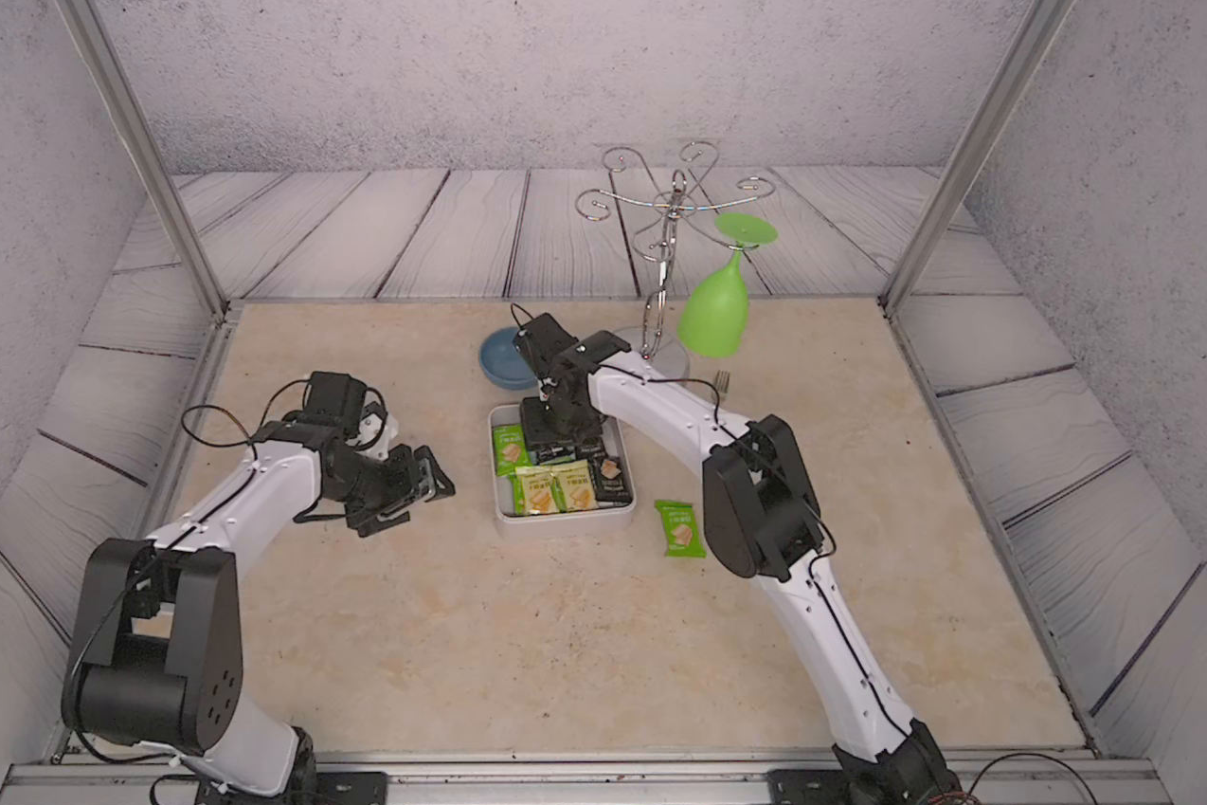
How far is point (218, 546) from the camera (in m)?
0.488
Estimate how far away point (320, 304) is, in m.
1.248
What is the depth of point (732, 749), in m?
0.796
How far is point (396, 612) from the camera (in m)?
0.892
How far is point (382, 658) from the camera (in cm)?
86.3
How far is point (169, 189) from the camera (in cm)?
107.9
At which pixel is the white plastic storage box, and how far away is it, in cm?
(617, 521), 95.5 cm
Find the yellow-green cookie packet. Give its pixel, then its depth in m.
(540, 496), 0.959 m
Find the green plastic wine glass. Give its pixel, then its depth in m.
(713, 324), 0.905 m
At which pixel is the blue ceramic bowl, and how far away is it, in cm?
(503, 359), 113.6 cm
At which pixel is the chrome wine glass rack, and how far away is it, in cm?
(668, 206), 90.5 cm
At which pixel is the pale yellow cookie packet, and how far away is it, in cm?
(572, 483), 97.1 cm
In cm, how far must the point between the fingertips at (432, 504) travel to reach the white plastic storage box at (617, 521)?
24.9
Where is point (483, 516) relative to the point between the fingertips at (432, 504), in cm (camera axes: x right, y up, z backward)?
6.0, -3.2, -7.9
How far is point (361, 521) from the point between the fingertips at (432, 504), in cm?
10.8
